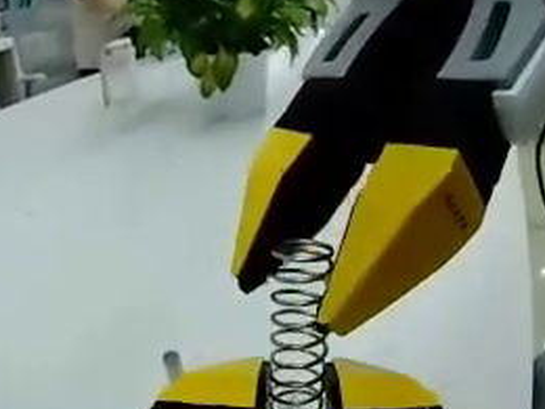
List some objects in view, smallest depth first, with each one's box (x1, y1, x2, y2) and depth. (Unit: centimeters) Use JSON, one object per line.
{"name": "clear bottle", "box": [101, 38, 136, 107], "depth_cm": 90.3}
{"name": "gray mesh chair", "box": [6, 0, 78, 96], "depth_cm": 217.2}

